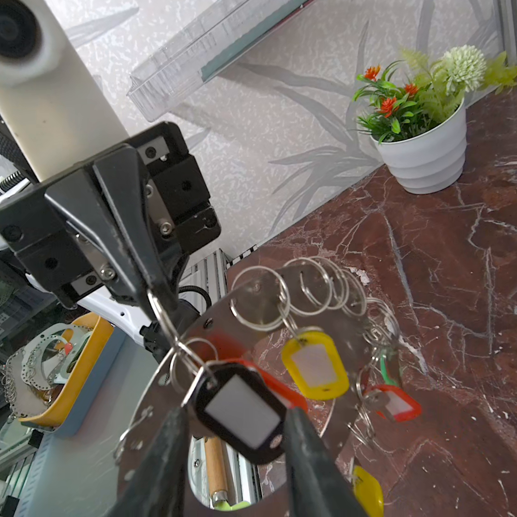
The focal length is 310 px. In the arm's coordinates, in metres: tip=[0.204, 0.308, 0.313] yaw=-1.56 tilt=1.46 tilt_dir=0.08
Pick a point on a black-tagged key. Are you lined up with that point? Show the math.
Black-tagged key: at (235, 406)
Spot straight below the gripper: (255, 443)
Offset right in the image ≈ 0.001 m
Offset up in the image ≈ 0.005 m
Image right, in the arm's axes = (cos(yaw), sin(yaw)) = (cos(-1.56), sin(-1.56)) = (0.011, -1.000)
Image up, in the arm's axes = (-sin(yaw), cos(yaw)) = (1.000, 0.011)
Move = offset right × image right + offset up × image up = 0.001 × (0.011, -1.000) + 0.005 × (1.000, 0.011) = (0.005, -0.001) m
New position = tip + move = (0.204, 0.308) + (0.005, -0.001) = (0.209, 0.307) m
Distance to move = √(0.005² + (-0.001)²) = 0.005 m
Lined up (within 0.02 m)? 0.005 < 0.02, so yes
